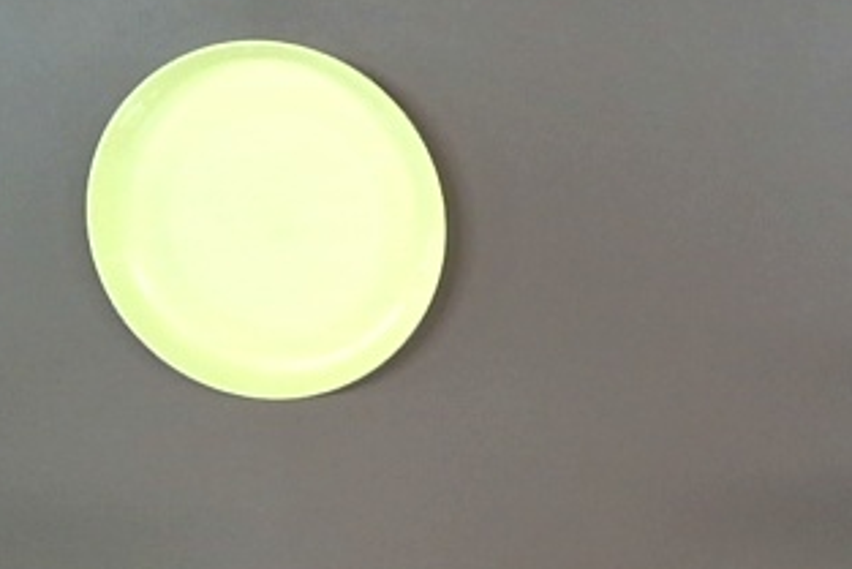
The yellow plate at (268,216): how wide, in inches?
That'd be about 7.4 inches.
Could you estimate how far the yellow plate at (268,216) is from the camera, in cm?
I'd estimate 55.8 centimetres.
